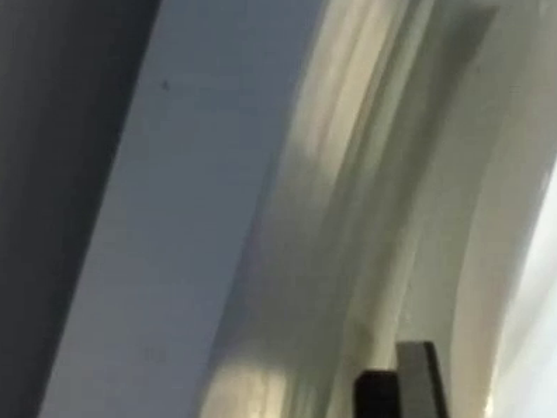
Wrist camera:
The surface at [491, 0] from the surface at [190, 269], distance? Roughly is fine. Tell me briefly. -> Roughly 7 centimeters in a straight line.
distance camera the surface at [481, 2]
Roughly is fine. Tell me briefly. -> Roughly 17 centimeters from the viewpoint.
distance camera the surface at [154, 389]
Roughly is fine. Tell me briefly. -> Around 14 centimeters.
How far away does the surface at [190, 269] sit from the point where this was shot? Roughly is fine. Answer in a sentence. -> It's 14 centimeters away.
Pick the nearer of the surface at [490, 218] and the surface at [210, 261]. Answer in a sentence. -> It looks like the surface at [210, 261] is nearer.
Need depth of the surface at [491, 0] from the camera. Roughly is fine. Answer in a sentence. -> I'd estimate 17 centimeters.
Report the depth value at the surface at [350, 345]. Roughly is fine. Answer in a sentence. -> It's roughly 16 centimeters from the lens.
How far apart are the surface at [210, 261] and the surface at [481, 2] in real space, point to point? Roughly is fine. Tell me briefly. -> Somewhere around 7 centimeters.
